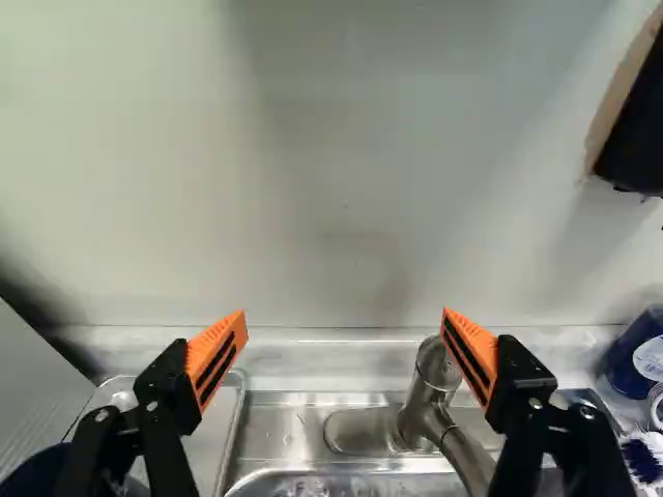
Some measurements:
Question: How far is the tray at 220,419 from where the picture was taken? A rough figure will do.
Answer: I'd estimate 14 inches.

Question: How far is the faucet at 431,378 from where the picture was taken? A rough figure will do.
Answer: I'd estimate 10 inches.

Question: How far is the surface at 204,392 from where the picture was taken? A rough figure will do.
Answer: I'd estimate 5 inches.

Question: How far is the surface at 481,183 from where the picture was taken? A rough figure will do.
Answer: I'd estimate 10 inches.

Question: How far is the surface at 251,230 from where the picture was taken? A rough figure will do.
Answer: I'd estimate 11 inches.

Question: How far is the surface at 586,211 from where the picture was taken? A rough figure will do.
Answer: I'd estimate 11 inches.

